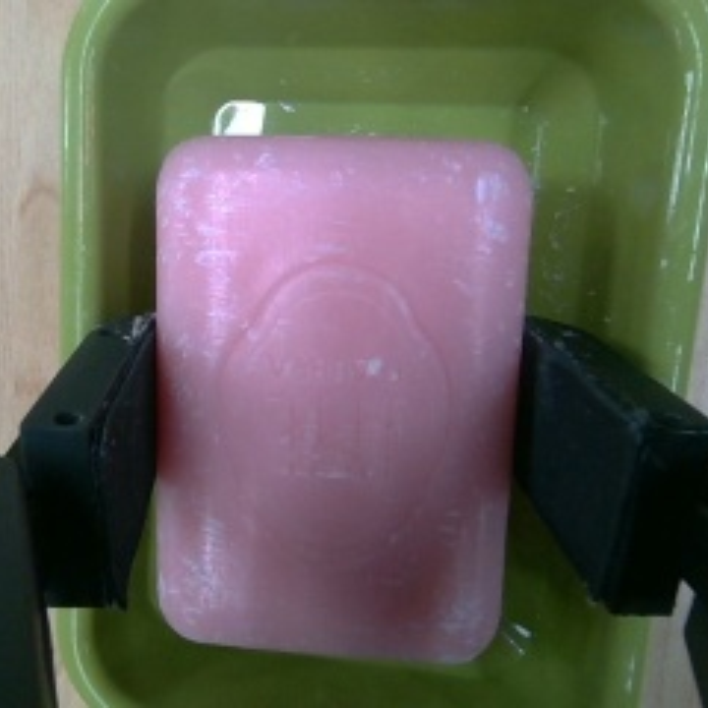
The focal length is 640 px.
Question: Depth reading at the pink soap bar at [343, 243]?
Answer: 0.073 m

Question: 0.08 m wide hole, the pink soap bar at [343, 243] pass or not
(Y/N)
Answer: Y

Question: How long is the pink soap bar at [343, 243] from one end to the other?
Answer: 0.064 m

